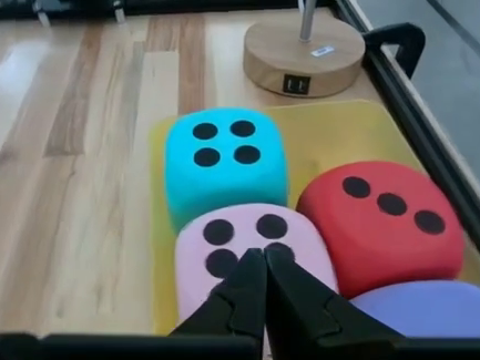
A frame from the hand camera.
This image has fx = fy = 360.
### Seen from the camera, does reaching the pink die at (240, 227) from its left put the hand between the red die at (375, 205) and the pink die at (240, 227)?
No.

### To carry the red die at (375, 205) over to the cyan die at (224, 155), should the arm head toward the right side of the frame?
No.

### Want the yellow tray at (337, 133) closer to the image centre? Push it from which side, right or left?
Right.

